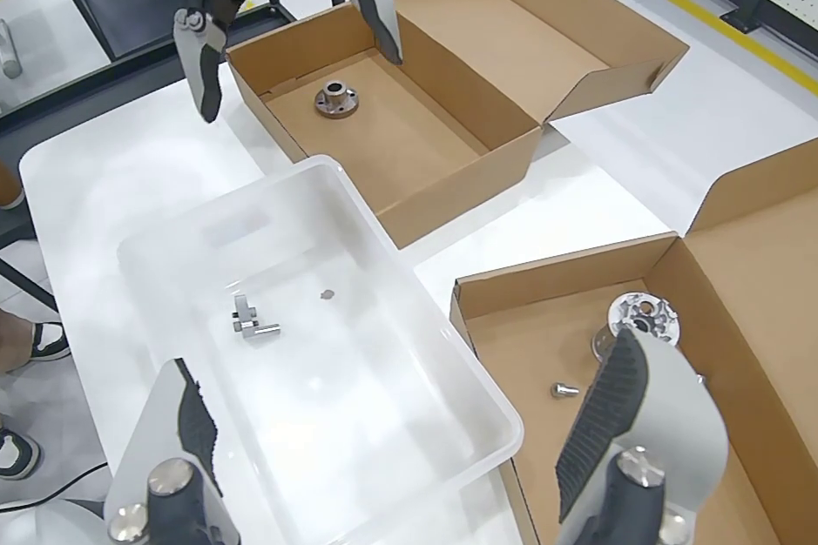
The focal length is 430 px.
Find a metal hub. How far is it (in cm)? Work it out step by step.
Location: (336, 101)
Opposite edges: (315, 99), (358, 99)
Span in the image = 358 − 315 = 43 px
True span ≈ 5.3 cm
Distance from the camera = focal length × true span / span in the image = 430 × 5.3 / 43 = 53.0 cm
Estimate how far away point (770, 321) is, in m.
0.318
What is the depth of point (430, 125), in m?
0.506
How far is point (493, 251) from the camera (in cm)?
43.9
